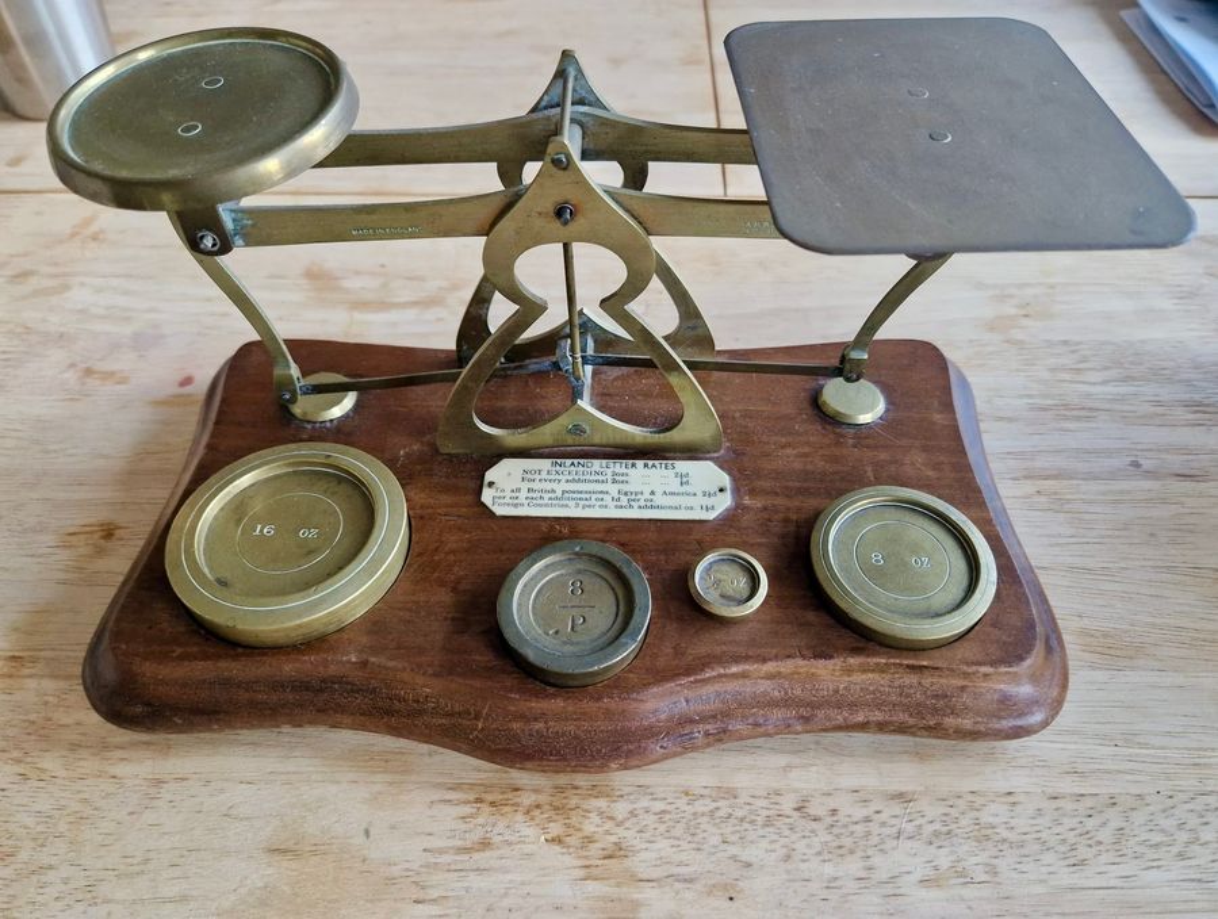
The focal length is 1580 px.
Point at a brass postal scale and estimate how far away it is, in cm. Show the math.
Location: (601, 425)
Edge pixels: (187, 474), (1186, 230)
Size in the image = sqrt((1186 - 187)**2 + (474 - 230)**2) = 1028 px
Physical size ~ 26.5 cm
Distance from the camera = focal length * physical size / size in the image = 1580 * 26.5 / 1028 = 40.7 cm
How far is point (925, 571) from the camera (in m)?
0.412
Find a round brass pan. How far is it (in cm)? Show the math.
Location: (202, 118)
Edge pixels: (50, 150), (353, 85)
Size in the image = sqrt((353 - 50)**2 + (150 - 85)**2) = 310 px
Physical size ~ 7.4 cm
Distance from the camera = focal length * physical size / size in the image = 1580 * 7.4 / 310 = 37.7 cm
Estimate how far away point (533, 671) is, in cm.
39.7
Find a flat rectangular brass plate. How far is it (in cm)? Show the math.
Location: (941, 141)
Edge pixels: (738, 88), (1184, 202)
Size in the image = sqrt((1184 - 738)**2 + (202 - 88)**2) = 460 px
Physical size ~ 11.2 cm
Distance from the camera = focal length * physical size / size in the image = 1580 * 11.2 / 460 = 38.5 cm
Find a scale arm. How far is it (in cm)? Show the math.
Location: (482, 219)
Edge pixels: (226, 219), (766, 211)
Size in the image = sqrt((766 - 226)**2 + (219 - 211)**2) = 540 px
Physical size ~ 13.5 cm
Distance from the camera = focal length * physical size / size in the image = 1580 * 13.5 / 540 = 39.5 cm
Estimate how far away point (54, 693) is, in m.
0.432
